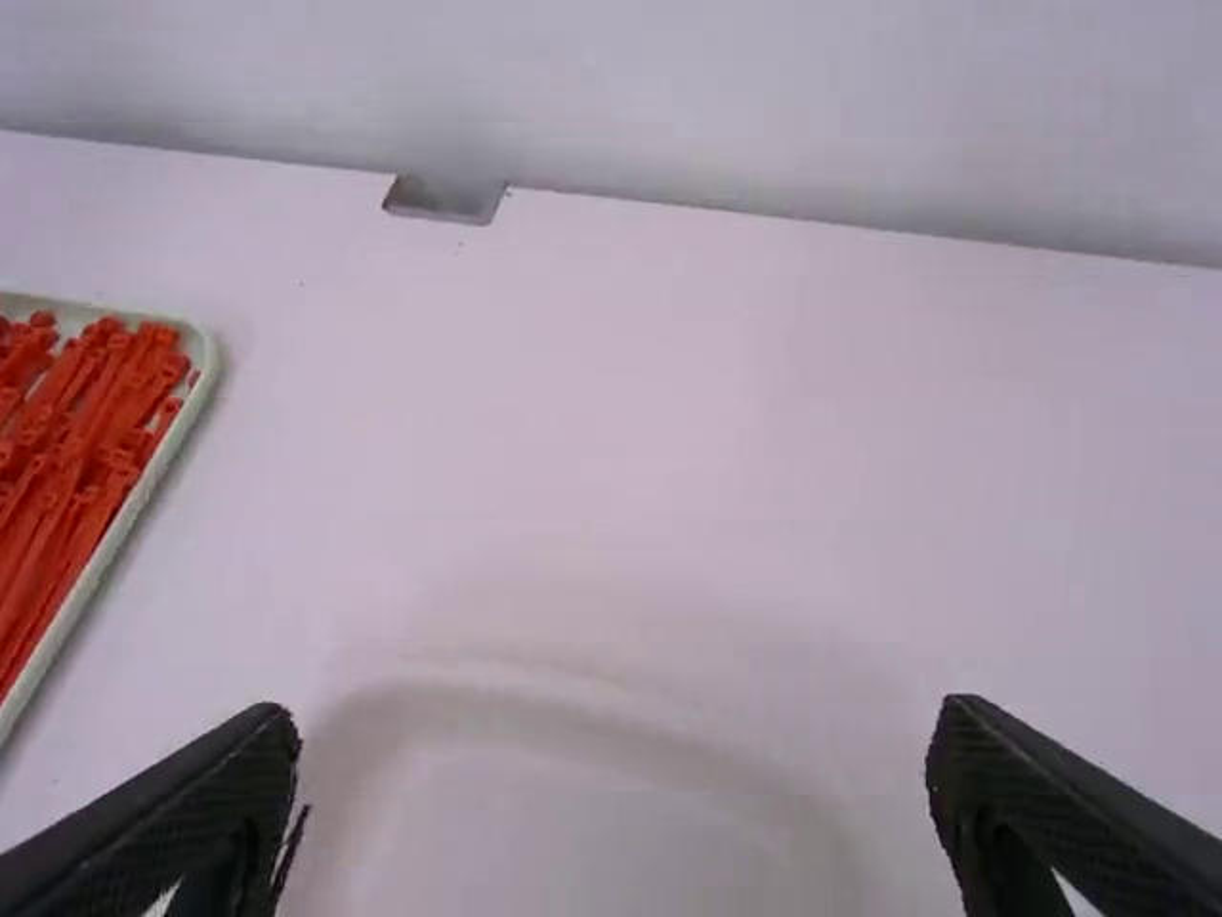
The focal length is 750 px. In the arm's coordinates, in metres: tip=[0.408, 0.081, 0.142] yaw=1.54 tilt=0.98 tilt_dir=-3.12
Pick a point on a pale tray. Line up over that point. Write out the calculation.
Pale tray: pixel (136, 490)
Where the gripper would land: (657, 841)
Offset right in the image ≈ -0.217 m
Offset up in the image ≈ 0.133 m
Image right, in the arm's axes = (cos(yaw), sin(yaw)) = (cos(1.54), sin(1.54)) = (0.031, 1.000)
Image up, in the arm's axes = (-sin(yaw), cos(yaw)) = (-1.000, 0.031)
Move = offset right × image right + offset up × image up = -0.217 × (0.031, 1.000) + 0.133 × (-1.000, 0.031) = (-0.140, -0.213) m
New position = tip + move = (0.408, 0.081) + (-0.140, -0.213) = (0.268, -0.132) m
Length of the move = √((-0.140)² + (-0.213)²) = 0.255 m
Lined up before the move (within 0.02 m)? 0.255 ≥ 0.02, so no
